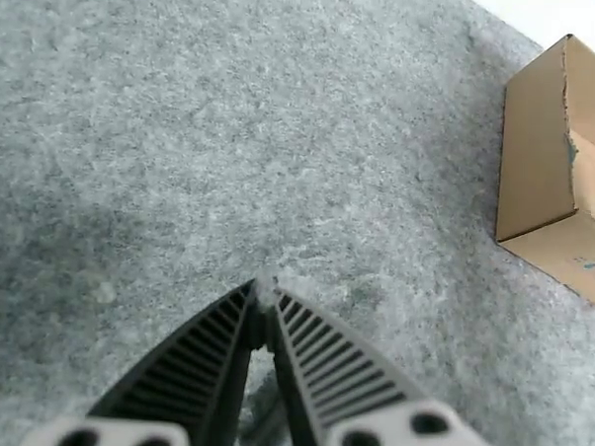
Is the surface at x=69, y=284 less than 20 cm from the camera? yes
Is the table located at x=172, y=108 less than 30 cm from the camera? yes
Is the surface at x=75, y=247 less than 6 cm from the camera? no
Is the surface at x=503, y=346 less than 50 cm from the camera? yes
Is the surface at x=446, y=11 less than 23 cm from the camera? no
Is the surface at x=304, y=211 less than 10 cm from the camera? no
